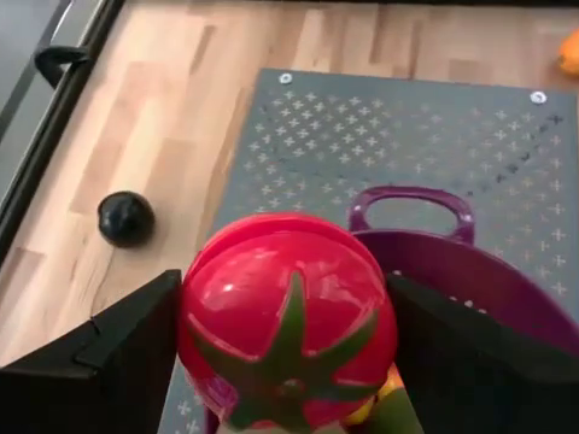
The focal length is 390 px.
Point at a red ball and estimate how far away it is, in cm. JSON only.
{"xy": [285, 315], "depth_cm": 8.1}
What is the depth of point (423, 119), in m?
0.270
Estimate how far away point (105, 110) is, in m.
0.502
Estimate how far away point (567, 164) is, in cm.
24.1
